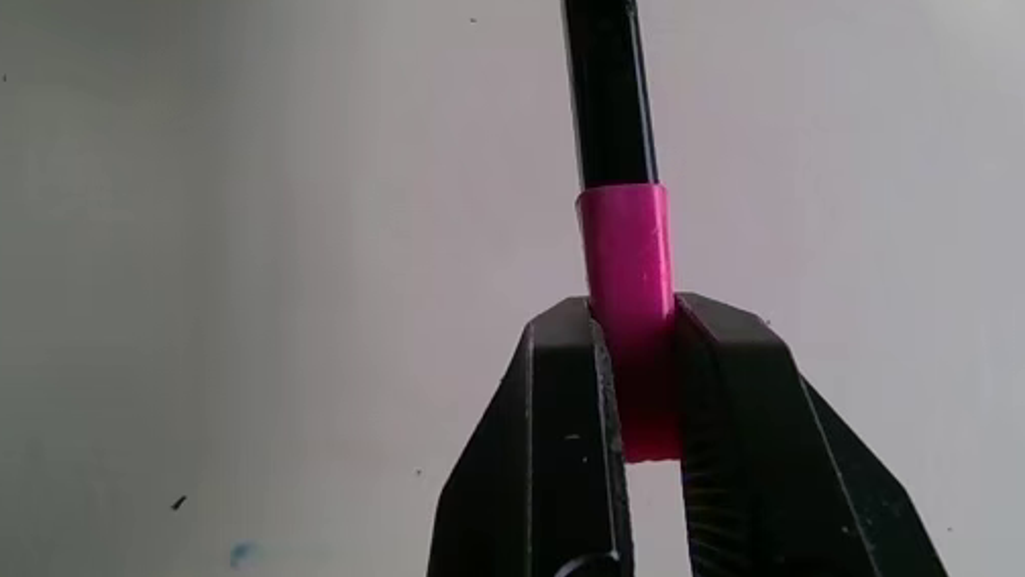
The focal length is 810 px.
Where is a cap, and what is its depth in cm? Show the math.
Pixel: (626, 300)
Edges: (621, 185), (644, 459)
Size in pixels = √((644 - 621)² + (459 - 185)²) = 275 px
Real size ≈ 3.1 cm
Depth = focal length · real size / size in pixels = 810 · 3.1 / 275 = 9.1 cm
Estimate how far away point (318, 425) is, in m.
0.14
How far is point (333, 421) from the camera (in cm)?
14.1
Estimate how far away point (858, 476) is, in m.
0.07
